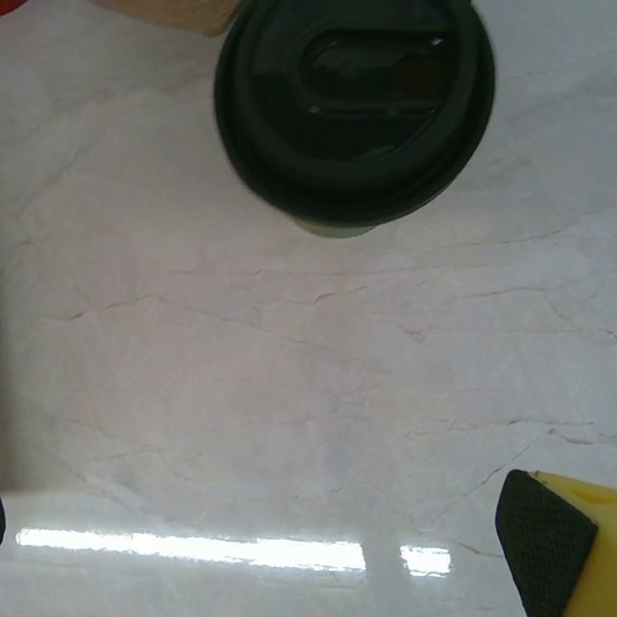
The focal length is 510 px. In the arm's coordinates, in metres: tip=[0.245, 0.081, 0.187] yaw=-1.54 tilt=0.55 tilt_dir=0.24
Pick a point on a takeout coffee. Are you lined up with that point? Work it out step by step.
Takeout coffee: at (352, 108)
Where the gripper would land: (290, 400)
Error right in the image ≈ 0.025 m
Error up in the image ≈ 0.099 m
Image right, in the arm's axes = (cos(yaw), sin(yaw)) = (cos(-1.54), sin(-1.54)) = (0.031, -1.000)
Image up, in the arm's axes = (-sin(yaw), cos(yaw)) = (1.000, 0.031)
Move = error right * image right + error up * image up = 0.025 * (0.031, -1.000) + 0.099 * (1.000, 0.031) = (0.100, -0.022) m
Target = tip + move = (0.245, 0.081) + (0.100, -0.022) = (0.345, 0.059) m
Length of the move = sqrt(0.100^2 + (-0.022)^2) = 0.102 m
Lined up (within 0.02 m)? 0.102 >= 0.02, so no
